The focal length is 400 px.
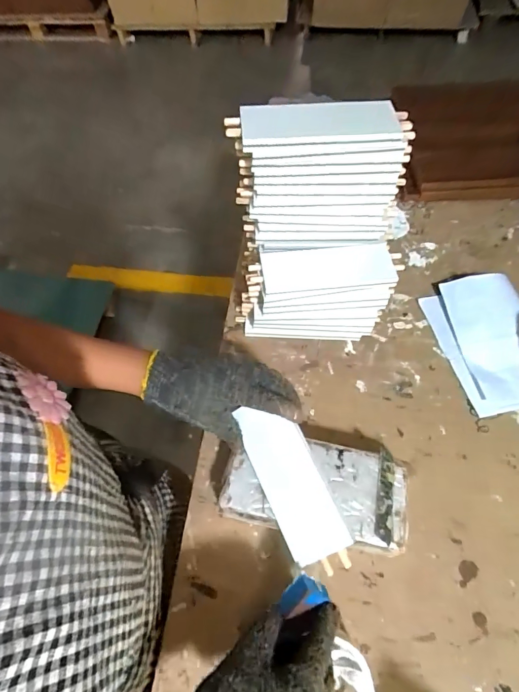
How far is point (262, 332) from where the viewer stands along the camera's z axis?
60.8 centimetres

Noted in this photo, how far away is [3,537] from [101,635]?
0.106 metres

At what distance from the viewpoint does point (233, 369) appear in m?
0.424

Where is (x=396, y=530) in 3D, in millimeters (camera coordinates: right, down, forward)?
(145, 196, 428)

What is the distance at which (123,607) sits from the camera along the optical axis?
279 mm

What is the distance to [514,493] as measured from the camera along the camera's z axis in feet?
1.666

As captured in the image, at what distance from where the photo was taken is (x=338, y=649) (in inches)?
15.09

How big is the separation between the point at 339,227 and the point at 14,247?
1666mm

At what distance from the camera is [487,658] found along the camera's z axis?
427mm

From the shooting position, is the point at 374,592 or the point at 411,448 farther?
the point at 411,448

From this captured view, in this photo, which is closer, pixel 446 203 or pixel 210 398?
pixel 210 398

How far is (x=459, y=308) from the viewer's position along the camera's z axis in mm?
622

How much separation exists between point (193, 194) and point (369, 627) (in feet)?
6.015

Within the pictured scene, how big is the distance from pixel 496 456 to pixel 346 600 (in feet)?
0.880

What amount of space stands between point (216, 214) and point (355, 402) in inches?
51.93

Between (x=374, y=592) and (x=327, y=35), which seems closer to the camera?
(x=374, y=592)

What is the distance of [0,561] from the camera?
18.9cm

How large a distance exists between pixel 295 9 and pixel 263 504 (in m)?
2.329

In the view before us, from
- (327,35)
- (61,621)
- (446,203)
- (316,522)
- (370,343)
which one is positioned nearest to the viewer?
(61,621)

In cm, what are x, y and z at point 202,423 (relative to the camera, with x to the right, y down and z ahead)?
(-6.1, 8.2, 43.0)

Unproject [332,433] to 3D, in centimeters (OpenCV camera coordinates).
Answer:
(9.9, 11.9, 54.5)

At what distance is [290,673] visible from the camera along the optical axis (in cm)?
31.1

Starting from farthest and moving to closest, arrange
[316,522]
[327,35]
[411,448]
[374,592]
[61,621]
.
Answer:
[327,35] > [411,448] > [374,592] > [316,522] > [61,621]
